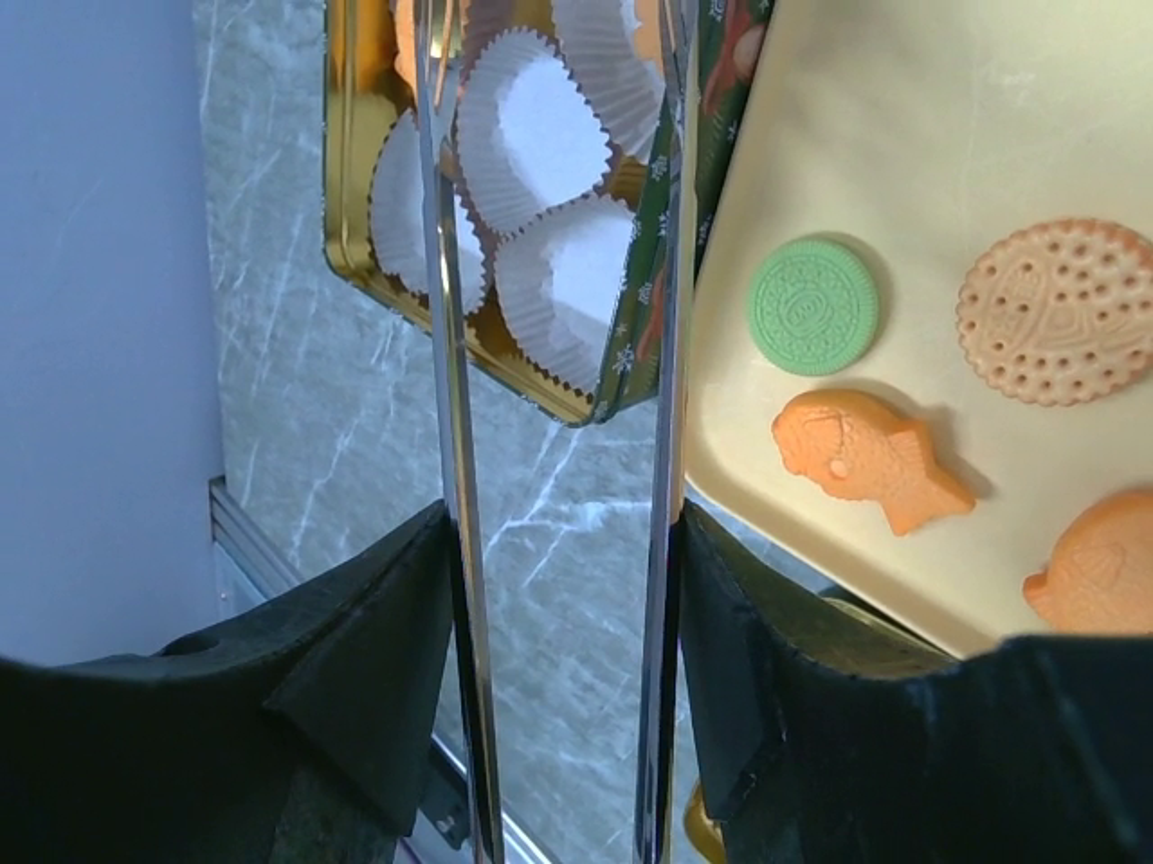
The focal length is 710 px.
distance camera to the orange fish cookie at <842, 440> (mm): 222
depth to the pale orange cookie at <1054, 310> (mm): 179
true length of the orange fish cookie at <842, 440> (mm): 63
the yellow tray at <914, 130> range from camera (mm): 197
